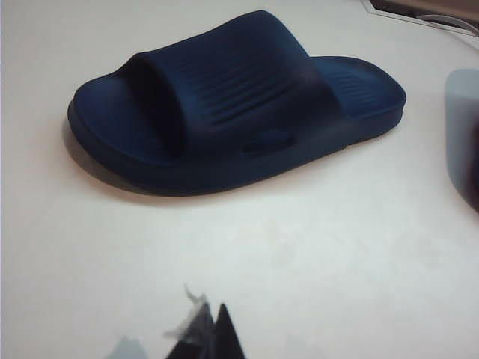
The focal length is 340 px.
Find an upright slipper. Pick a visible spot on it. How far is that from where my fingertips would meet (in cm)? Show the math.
Where the fingertips would meet: at (212, 316), depth ≈ 9.5 cm
Upright slipper: at (233, 105), depth ≈ 20.2 cm
Forward = object depth - fingertip depth = 20.2 - 9.5 = 10.7 cm
Right of the fingertips ≈ 0.2 cm
Down from the fingertips ≈ -8.3 cm
Total distance = sqrt(forward^2 + right^2 + down^2) = sqrt(10.7^2 + 0.2^2 + (-8.3)^2) = 13.5 cm
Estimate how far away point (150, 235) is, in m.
0.195
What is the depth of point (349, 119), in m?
0.249
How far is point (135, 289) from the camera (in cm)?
17.3
